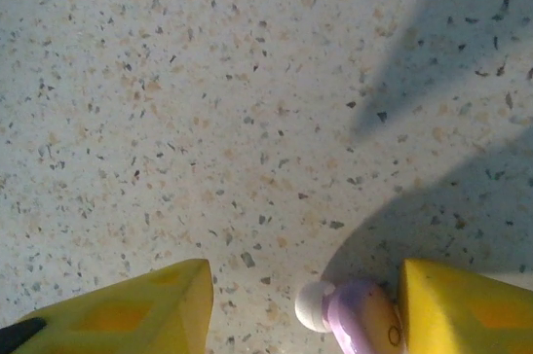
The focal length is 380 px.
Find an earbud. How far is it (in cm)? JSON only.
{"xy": [354, 310], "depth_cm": 8.9}
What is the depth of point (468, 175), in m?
0.092
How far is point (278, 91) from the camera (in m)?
0.106
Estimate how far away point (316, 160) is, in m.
0.103
